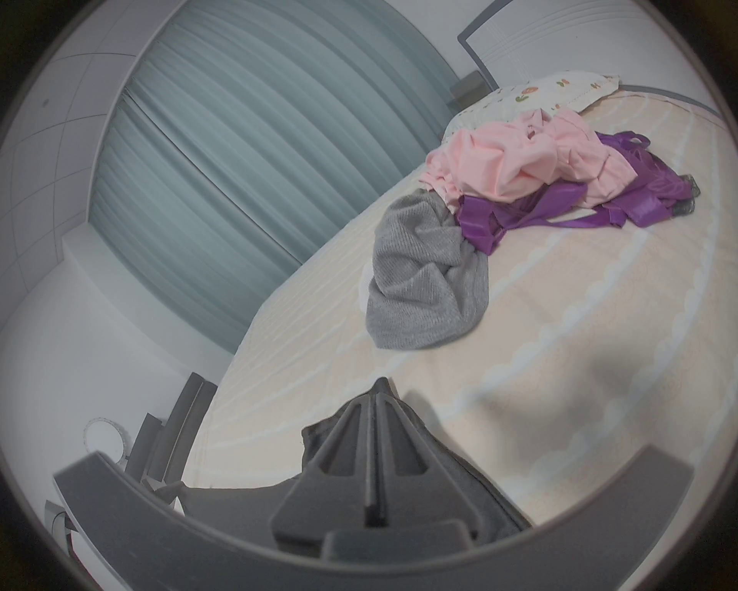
**Question:** how far between the point at [484, 129] and the point at [263, 255]
I need it in millimetres.
**Answer:** 1615

**Question:** I want to know how far the point at [328, 374] is from the camera. I need it in millimetres.
**Answer:** 281

**Question:** Estimate the distance from the camera to the point at [263, 255]. I need it in millimetres.
**Answer:** 1458

**Question:** The point at [328, 374] to the point at [434, 304], how far (millimetres)?
**Answer:** 189

**Question:** please estimate depth for the point at [434, 304]
I need it in millimetres.
**Answer:** 190

**Question:** what is distance of the point at [241, 294] to the camera
I need it in millimetres.
**Answer:** 1694

**Question:** What is the true 3D distance from the point at [241, 294] to the point at [474, 226] (millimetres)?
**Answer:** 1988

**Question:** how far away is the point at [474, 226] from the camera in this shot
I need it in millimetres.
**Answer:** 211

